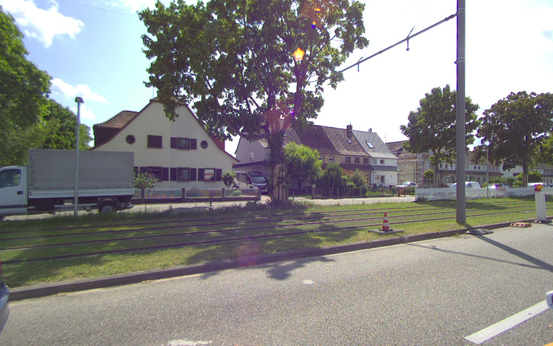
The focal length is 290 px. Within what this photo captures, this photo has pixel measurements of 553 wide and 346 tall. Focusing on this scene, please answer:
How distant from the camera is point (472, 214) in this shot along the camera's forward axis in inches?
521

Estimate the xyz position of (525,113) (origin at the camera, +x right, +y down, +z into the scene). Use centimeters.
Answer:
(2903, -667, 3447)

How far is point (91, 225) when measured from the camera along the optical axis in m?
9.97

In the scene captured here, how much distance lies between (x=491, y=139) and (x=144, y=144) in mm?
40183

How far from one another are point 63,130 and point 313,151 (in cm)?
3171

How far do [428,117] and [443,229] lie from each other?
61.4 feet

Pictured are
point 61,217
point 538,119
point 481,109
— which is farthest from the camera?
point 481,109

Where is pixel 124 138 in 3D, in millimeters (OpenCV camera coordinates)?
(-13270, -2857, 25704)

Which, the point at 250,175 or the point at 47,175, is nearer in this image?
the point at 47,175

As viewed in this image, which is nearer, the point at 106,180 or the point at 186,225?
the point at 186,225

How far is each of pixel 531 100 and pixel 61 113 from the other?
184ft

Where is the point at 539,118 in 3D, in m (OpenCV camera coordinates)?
(29.63, -5.83, 33.25)

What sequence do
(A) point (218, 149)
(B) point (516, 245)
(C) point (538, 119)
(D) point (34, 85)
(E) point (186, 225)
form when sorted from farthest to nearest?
(C) point (538, 119)
(A) point (218, 149)
(D) point (34, 85)
(E) point (186, 225)
(B) point (516, 245)

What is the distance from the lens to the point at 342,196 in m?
29.0

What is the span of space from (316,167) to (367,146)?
18282 mm

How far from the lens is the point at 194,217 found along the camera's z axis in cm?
1203

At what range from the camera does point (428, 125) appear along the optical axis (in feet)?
83.6

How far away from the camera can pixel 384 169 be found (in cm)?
4910

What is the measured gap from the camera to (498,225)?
10388 millimetres

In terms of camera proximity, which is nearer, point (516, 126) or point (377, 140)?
point (516, 126)

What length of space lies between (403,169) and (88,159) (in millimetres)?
53225

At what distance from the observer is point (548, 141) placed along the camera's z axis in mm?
42458

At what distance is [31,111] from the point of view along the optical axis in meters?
11.7
